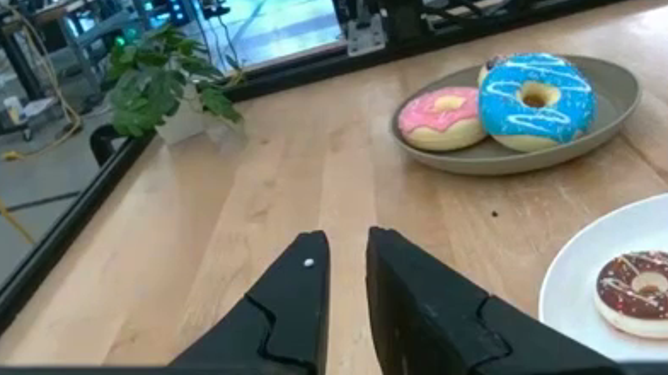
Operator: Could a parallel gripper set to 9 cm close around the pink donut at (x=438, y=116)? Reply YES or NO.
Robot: YES
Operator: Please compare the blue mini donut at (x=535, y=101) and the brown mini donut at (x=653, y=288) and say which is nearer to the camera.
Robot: Closer: the brown mini donut
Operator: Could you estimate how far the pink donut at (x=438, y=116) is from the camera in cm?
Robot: It's roughly 46.0 cm from the lens.
